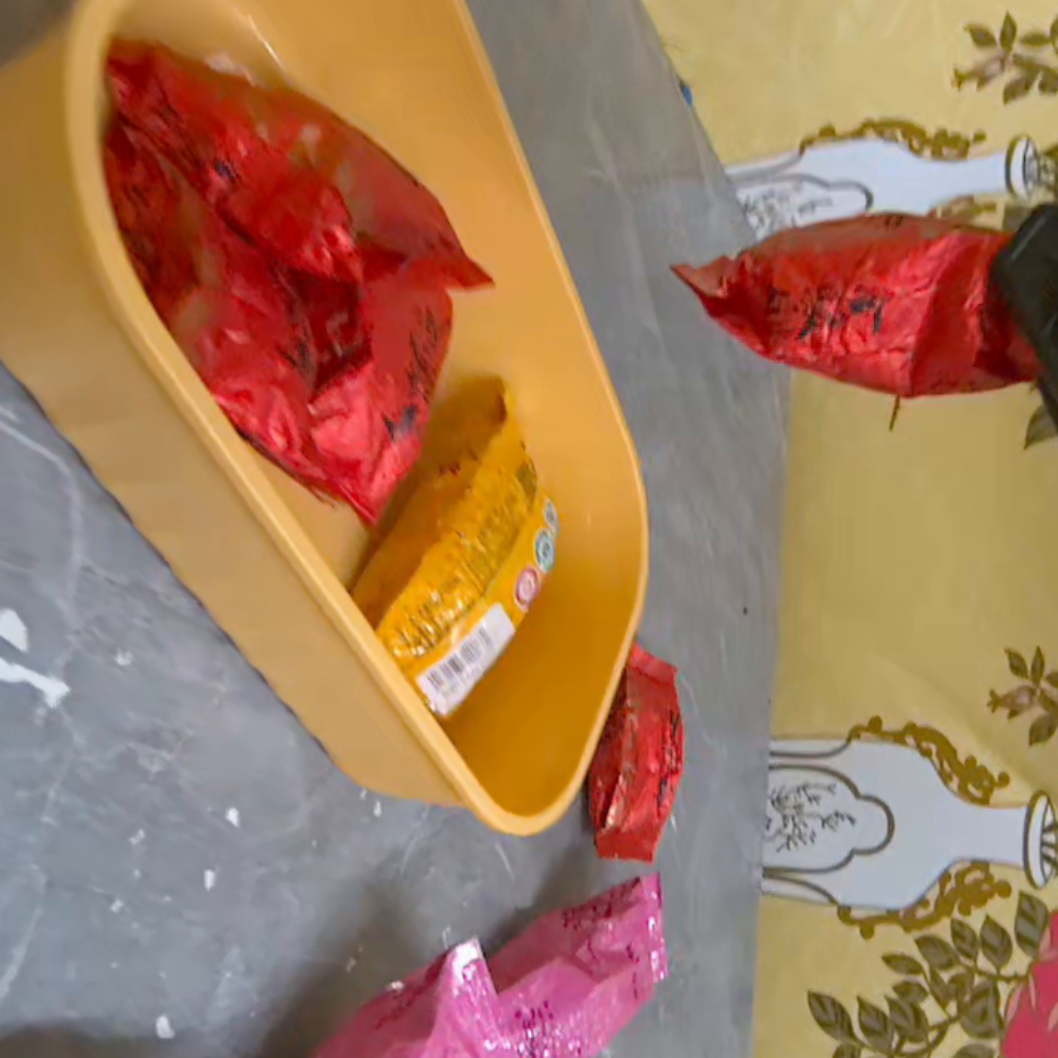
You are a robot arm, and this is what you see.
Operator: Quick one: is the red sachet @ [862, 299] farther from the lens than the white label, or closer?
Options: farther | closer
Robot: closer
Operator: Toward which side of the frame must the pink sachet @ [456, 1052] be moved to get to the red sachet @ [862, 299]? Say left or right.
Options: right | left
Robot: right
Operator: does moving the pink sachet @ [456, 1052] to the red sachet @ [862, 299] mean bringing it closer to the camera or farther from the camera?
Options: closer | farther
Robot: closer
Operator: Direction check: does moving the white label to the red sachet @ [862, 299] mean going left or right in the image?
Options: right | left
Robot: right
